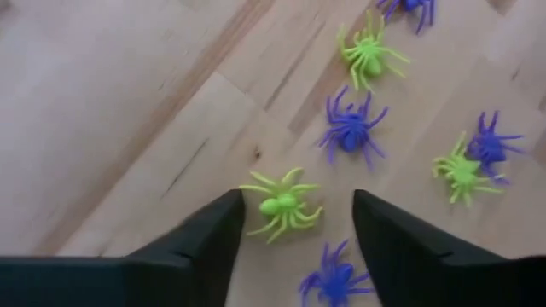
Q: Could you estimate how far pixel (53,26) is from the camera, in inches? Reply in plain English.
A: I'd say 3.8 inches.
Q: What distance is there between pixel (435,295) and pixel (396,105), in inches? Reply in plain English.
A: ~3.3 inches
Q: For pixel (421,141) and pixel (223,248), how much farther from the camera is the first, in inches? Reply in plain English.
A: About 1.8 inches further away.
